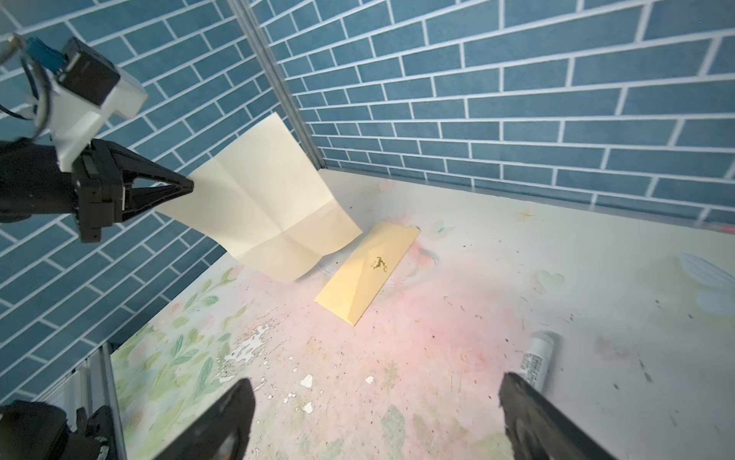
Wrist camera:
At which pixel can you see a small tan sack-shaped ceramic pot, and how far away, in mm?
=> This photo doesn't show any small tan sack-shaped ceramic pot.
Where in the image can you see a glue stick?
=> column 537, row 358
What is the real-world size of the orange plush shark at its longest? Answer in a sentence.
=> The camera can't see the orange plush shark from here.
